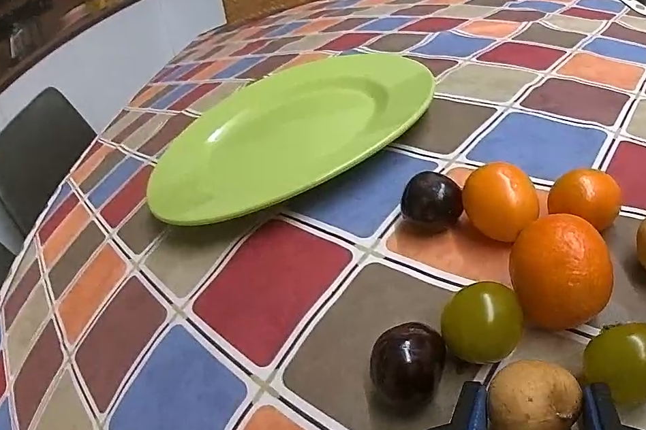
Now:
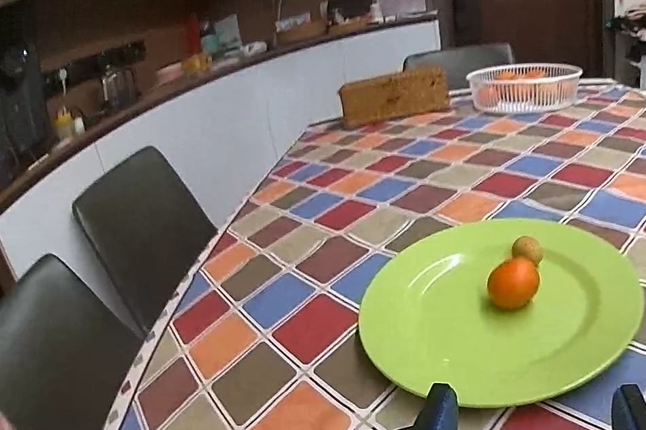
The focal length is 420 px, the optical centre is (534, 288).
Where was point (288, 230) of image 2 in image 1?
[144, 122]
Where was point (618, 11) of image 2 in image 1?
out of view
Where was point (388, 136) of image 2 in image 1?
[262, 27]
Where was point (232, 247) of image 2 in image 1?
[97, 152]
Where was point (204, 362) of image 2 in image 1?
[50, 255]
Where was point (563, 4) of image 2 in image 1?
out of view
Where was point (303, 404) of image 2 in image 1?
[102, 264]
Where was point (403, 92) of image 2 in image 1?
out of view
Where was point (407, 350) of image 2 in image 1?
[185, 188]
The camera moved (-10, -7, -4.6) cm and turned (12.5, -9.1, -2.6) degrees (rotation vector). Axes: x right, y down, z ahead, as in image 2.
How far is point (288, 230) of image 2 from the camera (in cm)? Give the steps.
Same point in image 1: (144, 122)
Lens distortion: too large to triangulate
Depth by eye: about 47.5 cm
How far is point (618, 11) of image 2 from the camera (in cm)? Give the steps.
Same point in image 1: out of view, so can't triangulate
Depth by eye: about 195.7 cm
